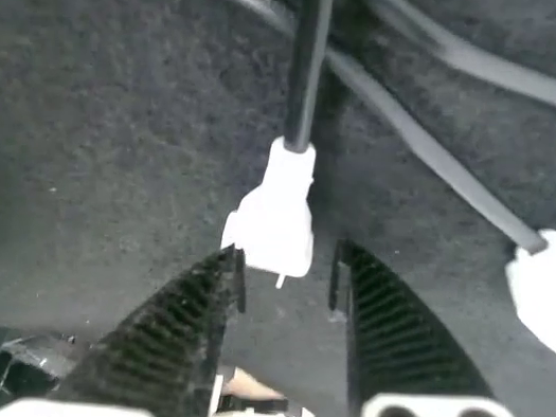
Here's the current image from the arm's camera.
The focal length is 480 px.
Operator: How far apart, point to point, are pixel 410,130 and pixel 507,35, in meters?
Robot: Around 0.026 meters.
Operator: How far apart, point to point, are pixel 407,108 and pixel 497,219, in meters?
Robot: Around 0.039 meters.
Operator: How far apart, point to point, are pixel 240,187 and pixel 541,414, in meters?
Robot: Around 0.165 meters.
